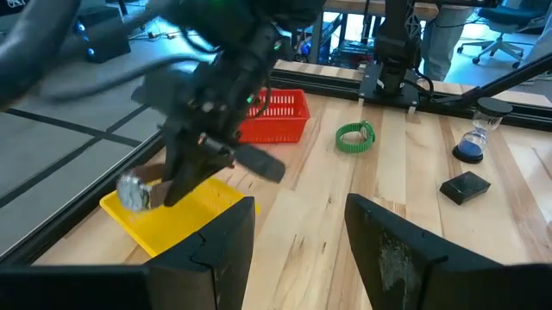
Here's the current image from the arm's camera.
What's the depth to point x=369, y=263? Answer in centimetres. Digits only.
8.5

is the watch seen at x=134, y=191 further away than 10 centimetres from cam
Yes.

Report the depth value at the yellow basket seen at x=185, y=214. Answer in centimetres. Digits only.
36.9

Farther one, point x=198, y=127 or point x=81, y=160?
point x=81, y=160

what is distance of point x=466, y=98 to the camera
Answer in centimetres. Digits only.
57.0

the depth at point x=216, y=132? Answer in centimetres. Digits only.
25.7

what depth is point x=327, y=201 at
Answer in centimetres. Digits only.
39.6

